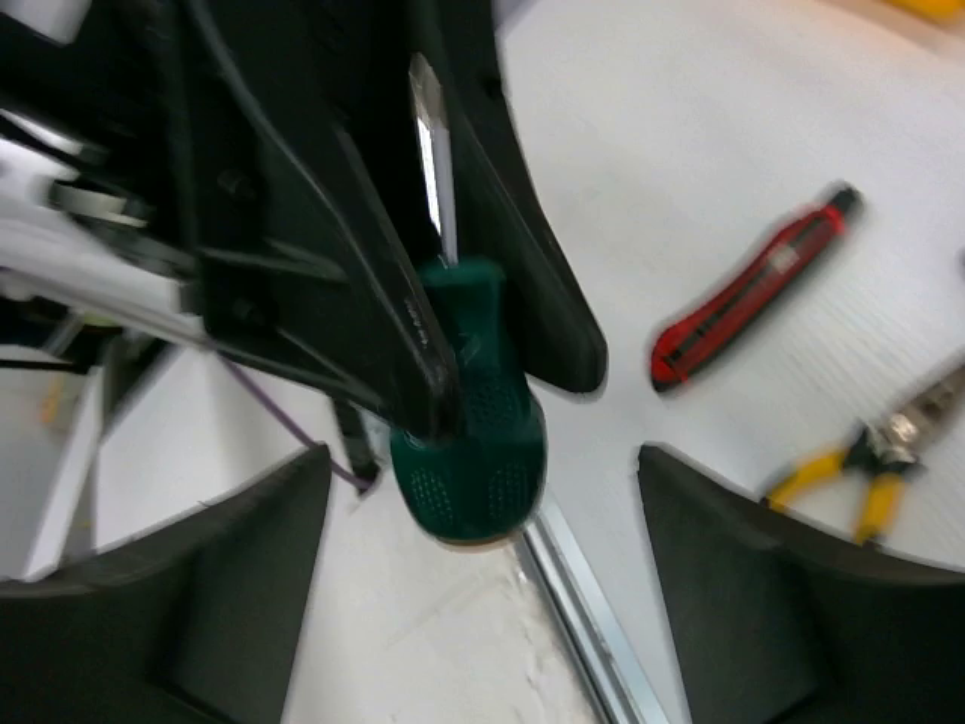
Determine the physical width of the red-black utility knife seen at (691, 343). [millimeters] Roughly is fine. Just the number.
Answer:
27
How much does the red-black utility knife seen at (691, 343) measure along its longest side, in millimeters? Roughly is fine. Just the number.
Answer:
155
